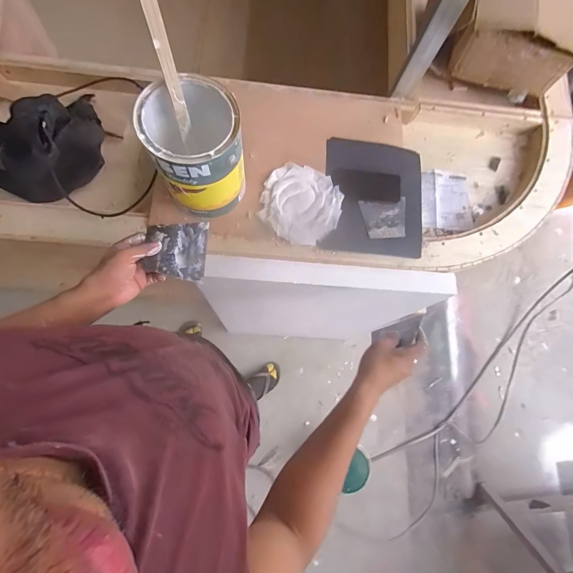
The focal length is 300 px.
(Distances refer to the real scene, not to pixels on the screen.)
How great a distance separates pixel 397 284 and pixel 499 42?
0.624 metres

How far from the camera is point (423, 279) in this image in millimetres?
669

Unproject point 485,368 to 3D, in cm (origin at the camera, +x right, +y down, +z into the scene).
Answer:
(105.6, 43.5, 158.8)

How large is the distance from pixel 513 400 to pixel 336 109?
162.9 cm

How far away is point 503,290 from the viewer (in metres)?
1.627

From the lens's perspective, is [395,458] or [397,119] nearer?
[397,119]

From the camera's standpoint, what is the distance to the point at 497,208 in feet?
2.571

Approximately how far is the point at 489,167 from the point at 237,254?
0.720 meters

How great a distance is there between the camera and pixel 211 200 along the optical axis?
59.4cm

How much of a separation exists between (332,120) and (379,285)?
0.431 metres

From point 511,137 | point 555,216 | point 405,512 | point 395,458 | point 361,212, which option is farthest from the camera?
point 555,216

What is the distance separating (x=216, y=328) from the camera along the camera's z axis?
146.5 cm

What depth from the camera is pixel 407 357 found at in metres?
0.482

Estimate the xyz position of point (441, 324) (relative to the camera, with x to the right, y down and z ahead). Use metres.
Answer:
(0.782, 0.190, 1.505)

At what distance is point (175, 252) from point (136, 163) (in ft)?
1.248

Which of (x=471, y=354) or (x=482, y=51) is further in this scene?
(x=471, y=354)

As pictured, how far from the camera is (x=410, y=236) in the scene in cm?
67.7

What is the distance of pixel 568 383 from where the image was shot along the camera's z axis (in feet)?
4.931

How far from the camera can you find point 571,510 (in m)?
1.342

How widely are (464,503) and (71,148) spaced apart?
80.38 inches

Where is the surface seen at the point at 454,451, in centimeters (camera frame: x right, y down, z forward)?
(83.0, 81.3, 147.5)

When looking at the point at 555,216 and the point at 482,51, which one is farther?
the point at 555,216

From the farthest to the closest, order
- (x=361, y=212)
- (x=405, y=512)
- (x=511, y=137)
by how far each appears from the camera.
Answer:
(x=405, y=512)
(x=511, y=137)
(x=361, y=212)
